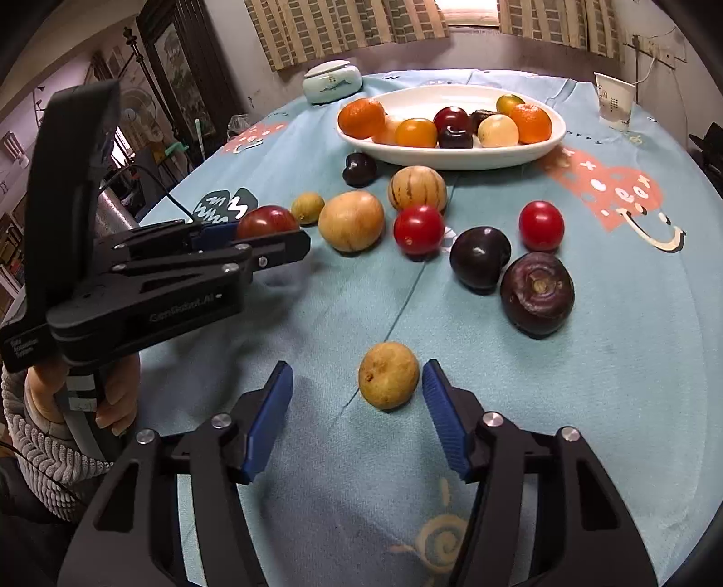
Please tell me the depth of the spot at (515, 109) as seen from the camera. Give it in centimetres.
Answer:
Roughly 20.0 cm
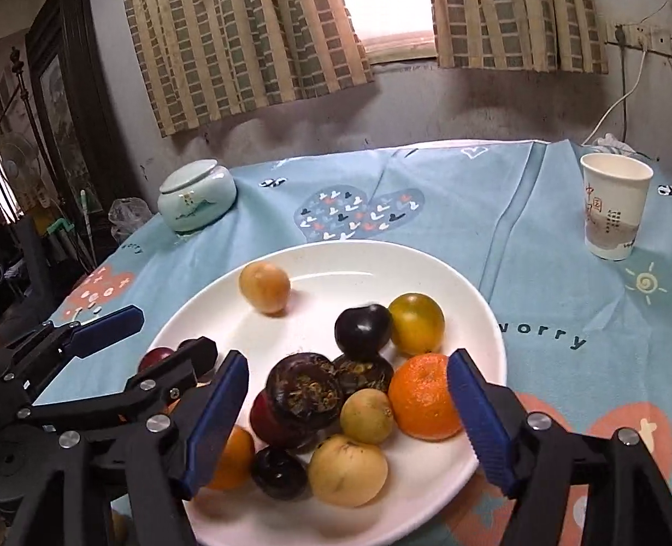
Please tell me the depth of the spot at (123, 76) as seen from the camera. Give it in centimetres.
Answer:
Roughly 112.0 cm
